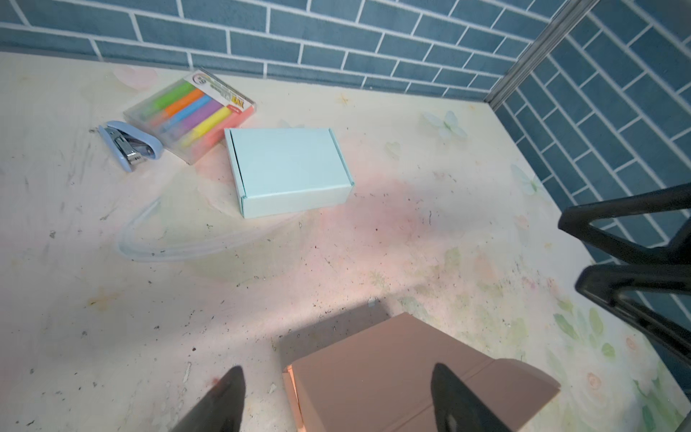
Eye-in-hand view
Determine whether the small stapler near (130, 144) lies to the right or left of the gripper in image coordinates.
left
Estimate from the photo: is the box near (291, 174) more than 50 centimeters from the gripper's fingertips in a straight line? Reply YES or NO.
NO
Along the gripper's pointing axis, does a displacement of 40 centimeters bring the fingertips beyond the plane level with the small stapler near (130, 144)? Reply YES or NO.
YES
